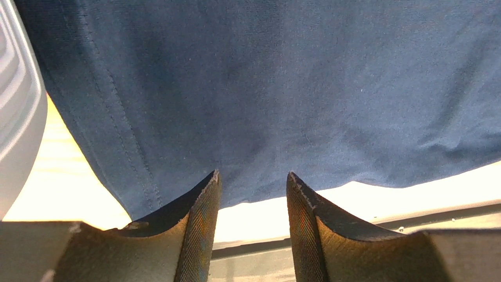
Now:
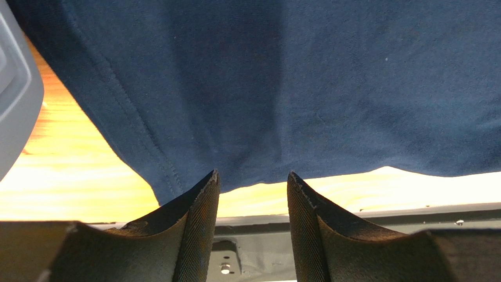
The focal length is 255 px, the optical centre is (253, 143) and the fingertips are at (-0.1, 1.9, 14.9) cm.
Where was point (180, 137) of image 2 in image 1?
[172, 157]
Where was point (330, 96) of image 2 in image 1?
[320, 120]
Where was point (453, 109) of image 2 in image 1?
[403, 132]
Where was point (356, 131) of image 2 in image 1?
[336, 150]
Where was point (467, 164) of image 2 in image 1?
[414, 177]
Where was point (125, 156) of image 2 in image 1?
[110, 179]
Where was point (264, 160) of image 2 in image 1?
[252, 179]
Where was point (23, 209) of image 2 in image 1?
out of view
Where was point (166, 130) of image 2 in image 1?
[159, 150]
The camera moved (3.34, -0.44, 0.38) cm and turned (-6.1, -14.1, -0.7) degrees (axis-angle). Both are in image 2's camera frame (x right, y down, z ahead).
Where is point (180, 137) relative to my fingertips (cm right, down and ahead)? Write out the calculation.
Same point in image 1: (172, 157)
Lens distortion: small
With the camera's turn undone = (172, 157) rotated by (6.1, 14.1, 0.7) degrees = (237, 129)
Shift in x = 237 − 180 = 57 px
Pixels from centre = 237 − 253 = -16 px
Depth = (focal length × move right − pixels from centre × move ahead) ÷ shift = (255 × 3.34 − (-16) × 0.38) ÷ 57 = (851.7 − (-6.08)) ÷ 57 = 857.78 ÷ 57 = 15.0 cm
Right of the camera = (x − centre x) × depth ÷ focal length = (180 − 253) × 15.0 ÷ 255 = -4.3 cm
Down from the camera = (y − centre y) × depth ÷ focal length = (137 − 143) × 15.0 ÷ 255 = -0.4 cm
Offset = (right, down, depth) − fingertips = (-4.3, -0.4, 15.0) − (-0.1, 1.9, 14.9) = (-4.2, -2.3, 0.1) cm
Would the fingertips close on that exact spot? no
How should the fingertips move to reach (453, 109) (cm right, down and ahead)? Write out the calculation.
Same point in image 1: (403, 132)
Lens distortion: small
With the camera's turn undone = (403, 132) rotated by (6.1, 14.1, 0.7) degrees = (507, 102)
Shift in x = 507 − 453 = 54 px
Pixels from centre = 507 − 253 = 254 px
Depth = (focal length × move right − pixels from centre × move ahead) ÷ shift = (255 × 3.34 − 254 × 0.38) ÷ 54 = (851.7 − 96.52) ÷ 54 = 755.18 ÷ 54 = 14.0 cm
Right of the camera = (x − centre x) × depth ÷ focal length = (453 − 253) × 14.0 ÷ 255 = 11.0 cm
Down from the camera = (y − centre y) × depth ÷ focal length = (109 − 143) × 14.0 ÷ 255 = -1.9 cm
Offset = (right, down, depth) − fingertips = (11.0, -1.9, 14.0) − (-0.1, 1.9, 14.9) = (11.1, -3.8, -0.9) cm
Would the fingertips close on that exact spot? no
